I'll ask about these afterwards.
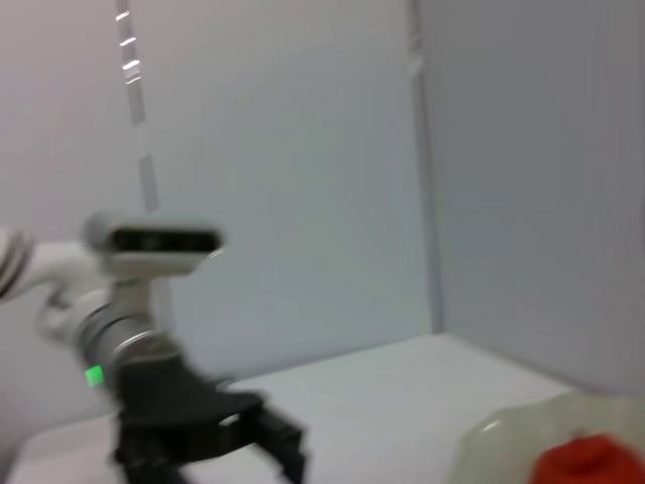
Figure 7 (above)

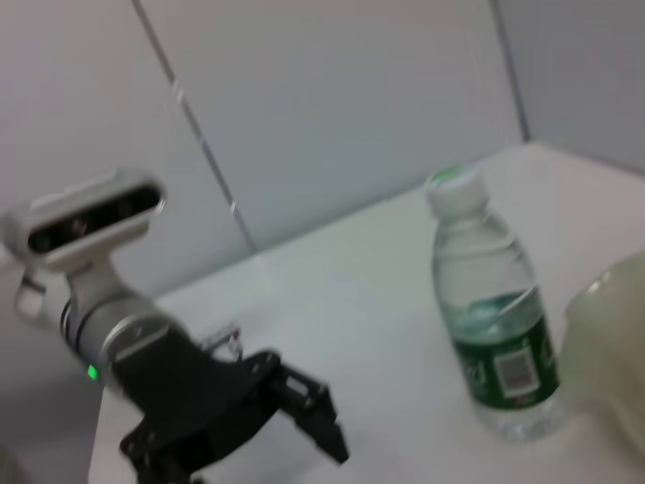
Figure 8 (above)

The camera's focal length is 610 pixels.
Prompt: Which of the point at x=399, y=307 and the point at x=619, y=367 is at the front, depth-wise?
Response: The point at x=619, y=367.

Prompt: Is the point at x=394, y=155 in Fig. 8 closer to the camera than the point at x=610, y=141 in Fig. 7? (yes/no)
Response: No.

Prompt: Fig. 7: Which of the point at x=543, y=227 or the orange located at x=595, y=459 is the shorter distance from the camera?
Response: The orange located at x=595, y=459.

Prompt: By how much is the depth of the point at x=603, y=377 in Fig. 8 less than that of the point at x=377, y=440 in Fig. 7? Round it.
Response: 26 centimetres.

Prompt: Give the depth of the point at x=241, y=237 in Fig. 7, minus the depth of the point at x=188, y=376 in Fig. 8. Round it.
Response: 55 centimetres.

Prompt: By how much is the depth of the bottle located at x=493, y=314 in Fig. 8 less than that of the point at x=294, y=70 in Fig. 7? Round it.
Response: 52 centimetres.

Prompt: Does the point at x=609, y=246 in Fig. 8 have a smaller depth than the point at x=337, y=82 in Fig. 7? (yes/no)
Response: Yes.

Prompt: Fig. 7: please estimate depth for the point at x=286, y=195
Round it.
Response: Approximately 88 centimetres.

